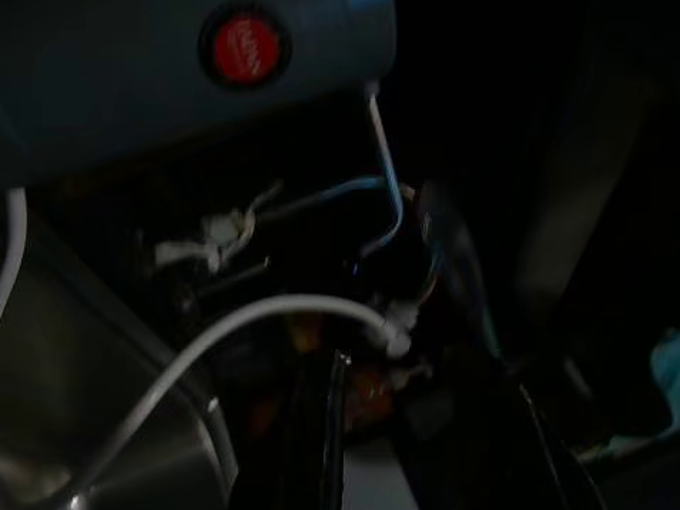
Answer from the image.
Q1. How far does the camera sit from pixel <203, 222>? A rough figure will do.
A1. 54 cm

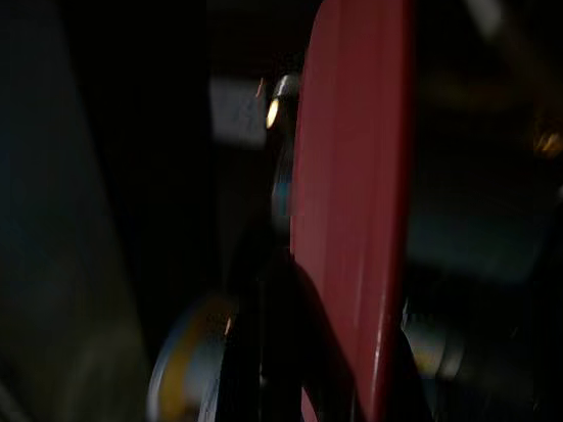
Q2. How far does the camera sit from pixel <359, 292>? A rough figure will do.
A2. 7 cm

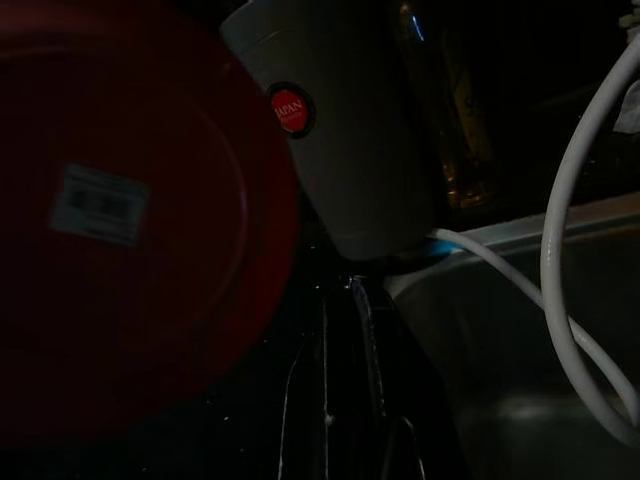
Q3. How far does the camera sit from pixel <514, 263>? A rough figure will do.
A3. 37 cm

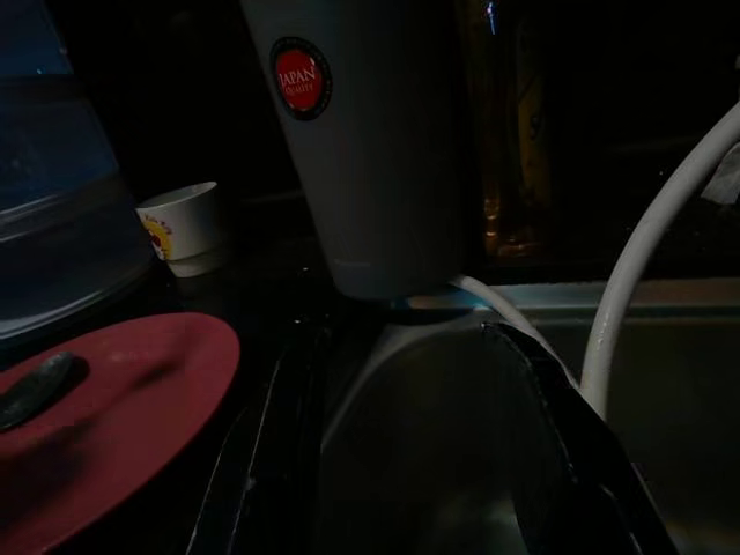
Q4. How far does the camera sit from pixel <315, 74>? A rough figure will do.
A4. 29 cm

